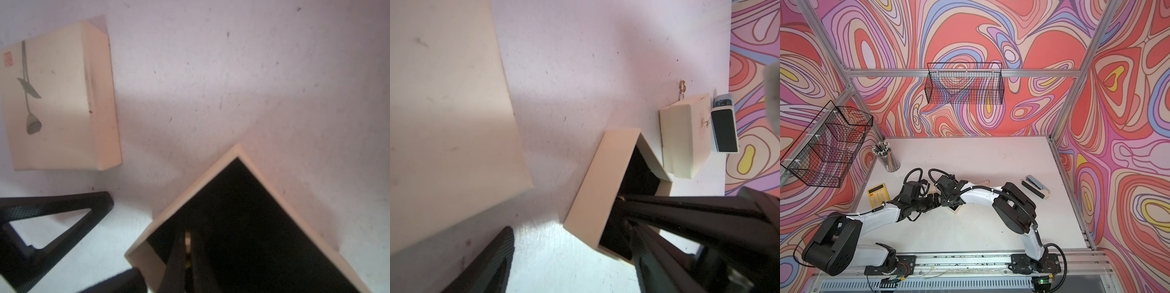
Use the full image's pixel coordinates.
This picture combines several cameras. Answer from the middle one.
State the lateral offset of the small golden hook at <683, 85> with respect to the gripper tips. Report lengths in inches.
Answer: right: 7.1 inches
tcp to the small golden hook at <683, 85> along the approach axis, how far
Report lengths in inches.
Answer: approx. 8.4 inches
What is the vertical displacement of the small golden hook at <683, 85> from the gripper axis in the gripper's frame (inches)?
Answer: up: 1.9 inches
